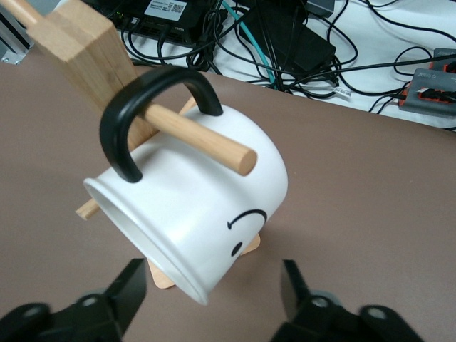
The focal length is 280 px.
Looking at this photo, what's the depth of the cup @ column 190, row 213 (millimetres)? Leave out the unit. 122
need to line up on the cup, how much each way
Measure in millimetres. 7 left / 48 up
